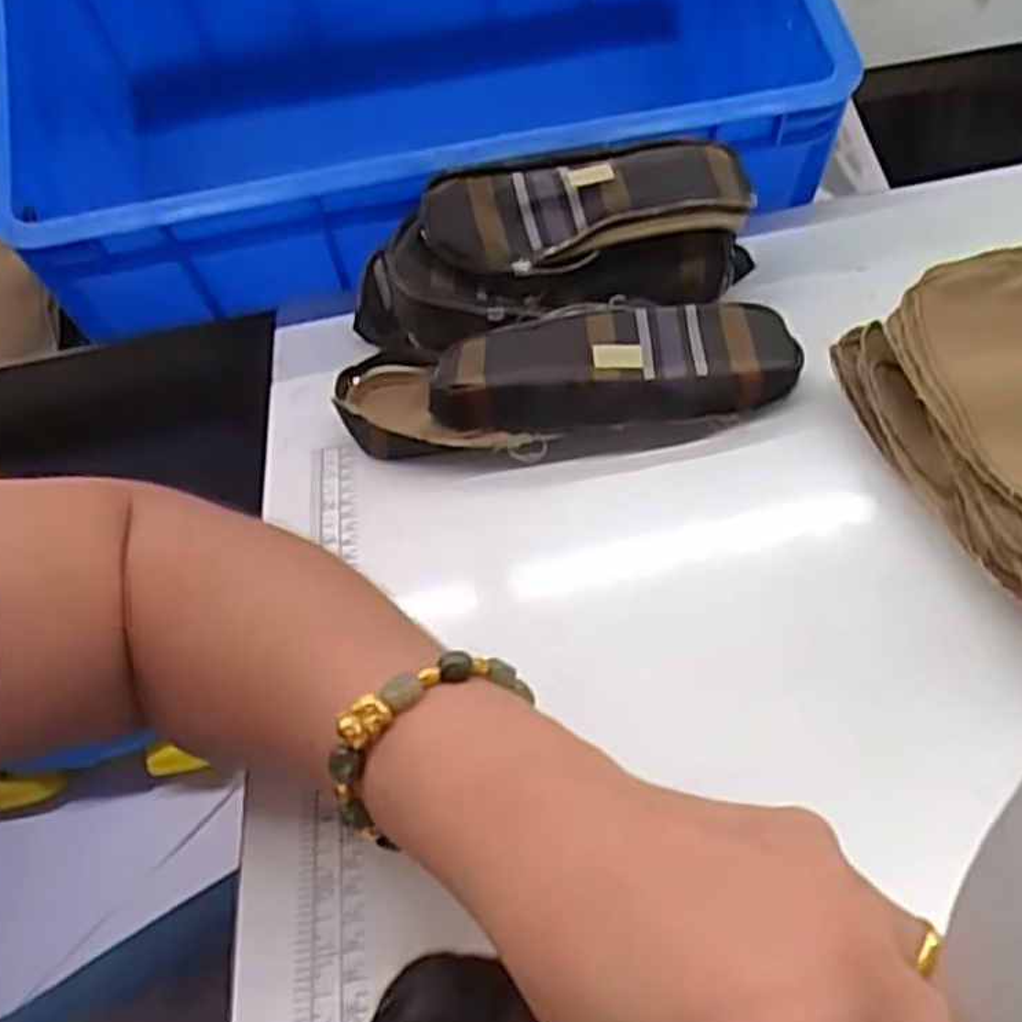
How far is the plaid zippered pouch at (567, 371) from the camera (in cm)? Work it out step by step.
Endpoints: (344, 422), (796, 338)
Actual size ~ 24.1 cm
Apparent size = sqrt((796 - 344)**2 + (422 - 338)**2) = 460 px
Focal length ~ 920 px
Depth = focal length * actual size / apparent size = 920 * 24.1 / 460 = 48.2 cm
